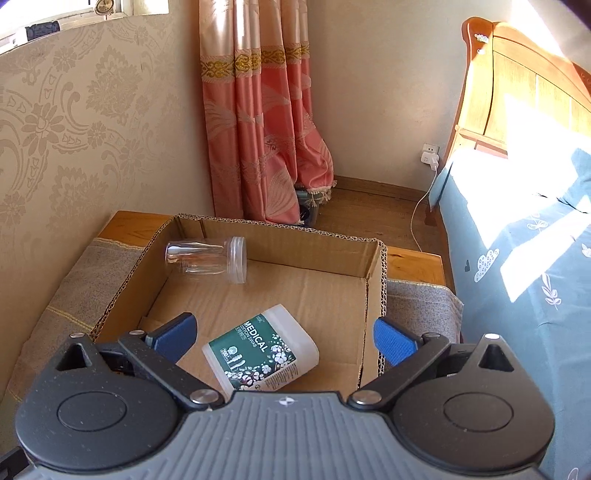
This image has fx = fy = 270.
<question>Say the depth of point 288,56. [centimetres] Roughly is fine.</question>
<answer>Seen from the camera, point 288,56 lies at a depth of 74 centimetres.</answer>
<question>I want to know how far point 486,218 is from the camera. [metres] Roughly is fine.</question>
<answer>The camera sees point 486,218 at a depth of 0.70 metres.</answer>
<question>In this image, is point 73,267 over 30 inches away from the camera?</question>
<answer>no</answer>
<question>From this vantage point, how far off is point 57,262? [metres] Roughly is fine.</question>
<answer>Point 57,262 is at a depth of 0.33 metres.</answer>
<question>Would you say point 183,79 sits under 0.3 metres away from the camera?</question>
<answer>no</answer>
